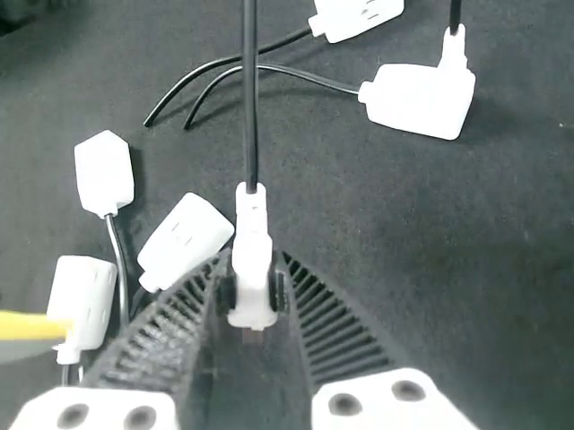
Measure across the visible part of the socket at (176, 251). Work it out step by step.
True span ≈ 5.7 cm
Endpoints: (144, 288), (214, 208)
Span in pixels = √((214 - 144)² + (288 - 208)²) = 106 px
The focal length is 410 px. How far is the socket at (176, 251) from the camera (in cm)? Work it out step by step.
Depth = focal length · true span / span in pixels = 410 · 5.7 / 106 = 22.0 cm
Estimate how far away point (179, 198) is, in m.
0.24
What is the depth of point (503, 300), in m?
0.17
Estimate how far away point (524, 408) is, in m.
0.15
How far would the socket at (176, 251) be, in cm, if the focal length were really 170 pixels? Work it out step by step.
Depth = focal length · true span / span in pixels = 170 · 5.7 / 106 = 9.1 cm
